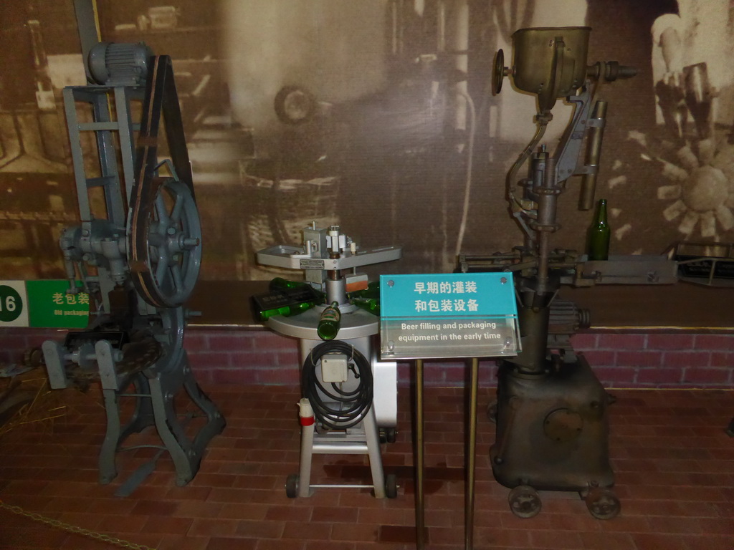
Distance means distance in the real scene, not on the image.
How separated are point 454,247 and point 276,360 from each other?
4.85 feet

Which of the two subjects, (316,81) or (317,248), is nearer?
(317,248)

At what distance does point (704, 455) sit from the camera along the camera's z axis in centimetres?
272

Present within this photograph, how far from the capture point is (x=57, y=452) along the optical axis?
113 inches

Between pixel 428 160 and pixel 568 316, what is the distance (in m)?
1.25

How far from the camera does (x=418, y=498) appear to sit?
6.54ft

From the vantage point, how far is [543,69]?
2.31 meters

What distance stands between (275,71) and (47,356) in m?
1.98

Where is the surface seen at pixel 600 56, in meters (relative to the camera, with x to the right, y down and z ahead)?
(1.33, -1.24, 2.86)

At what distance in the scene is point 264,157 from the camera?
3174mm

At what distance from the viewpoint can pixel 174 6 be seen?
2975 mm

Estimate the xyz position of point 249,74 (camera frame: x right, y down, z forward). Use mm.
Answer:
(-713, -1216, 3039)

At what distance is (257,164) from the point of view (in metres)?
3.19

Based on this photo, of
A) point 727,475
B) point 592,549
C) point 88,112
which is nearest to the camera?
point 592,549

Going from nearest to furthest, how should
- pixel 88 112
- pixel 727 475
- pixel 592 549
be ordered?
1. pixel 592 549
2. pixel 727 475
3. pixel 88 112

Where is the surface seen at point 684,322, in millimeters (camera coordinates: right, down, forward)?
(2067, 311, 3275)

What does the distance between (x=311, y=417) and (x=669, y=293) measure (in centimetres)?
244

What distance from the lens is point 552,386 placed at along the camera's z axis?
7.82 ft

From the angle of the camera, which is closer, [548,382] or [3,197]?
[548,382]

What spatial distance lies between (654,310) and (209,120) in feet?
10.1

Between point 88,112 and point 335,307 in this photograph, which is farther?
point 88,112

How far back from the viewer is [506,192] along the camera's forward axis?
3.12 metres

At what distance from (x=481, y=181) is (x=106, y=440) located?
8.44 feet
